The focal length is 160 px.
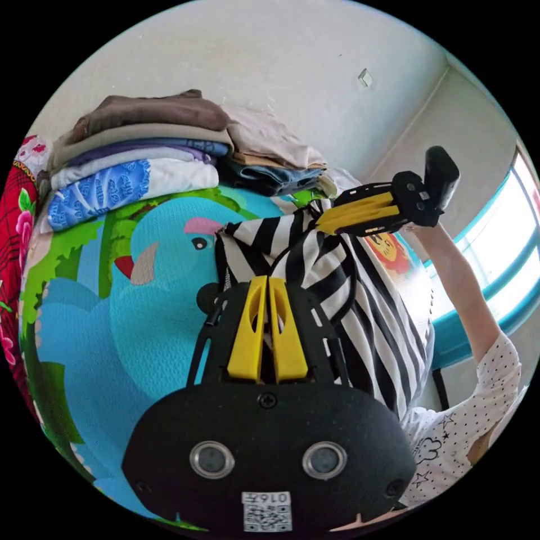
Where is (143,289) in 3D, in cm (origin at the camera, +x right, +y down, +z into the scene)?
(-17.9, 2.0, 17.9)

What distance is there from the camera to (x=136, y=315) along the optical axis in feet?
0.52

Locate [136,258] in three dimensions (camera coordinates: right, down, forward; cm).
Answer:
(-21.2, -2.6, 19.6)

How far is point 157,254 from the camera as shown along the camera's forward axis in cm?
21.4

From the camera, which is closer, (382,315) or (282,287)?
(282,287)

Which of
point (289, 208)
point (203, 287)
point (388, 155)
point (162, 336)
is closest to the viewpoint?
point (162, 336)

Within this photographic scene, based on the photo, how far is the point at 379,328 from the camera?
0.918 ft

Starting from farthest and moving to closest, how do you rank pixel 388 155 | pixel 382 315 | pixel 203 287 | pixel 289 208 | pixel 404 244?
1. pixel 388 155
2. pixel 404 244
3. pixel 289 208
4. pixel 382 315
5. pixel 203 287

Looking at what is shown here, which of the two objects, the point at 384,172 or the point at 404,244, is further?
the point at 384,172

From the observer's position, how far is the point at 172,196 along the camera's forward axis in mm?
292

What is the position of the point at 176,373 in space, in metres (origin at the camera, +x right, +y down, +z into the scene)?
(-0.111, 0.115, 0.146)

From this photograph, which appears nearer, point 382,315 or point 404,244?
point 382,315

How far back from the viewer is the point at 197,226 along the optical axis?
0.27 m

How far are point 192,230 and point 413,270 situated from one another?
0.88 m

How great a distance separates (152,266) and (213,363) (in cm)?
21.4

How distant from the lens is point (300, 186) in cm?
49.9

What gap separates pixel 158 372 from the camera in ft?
0.45

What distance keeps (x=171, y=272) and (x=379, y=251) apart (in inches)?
25.09

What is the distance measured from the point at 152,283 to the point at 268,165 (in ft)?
1.21

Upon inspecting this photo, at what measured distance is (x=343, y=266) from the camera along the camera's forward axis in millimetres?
320

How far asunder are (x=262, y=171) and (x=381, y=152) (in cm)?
175.6

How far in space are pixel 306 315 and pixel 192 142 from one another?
1.292 ft

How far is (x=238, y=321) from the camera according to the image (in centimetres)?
8.3
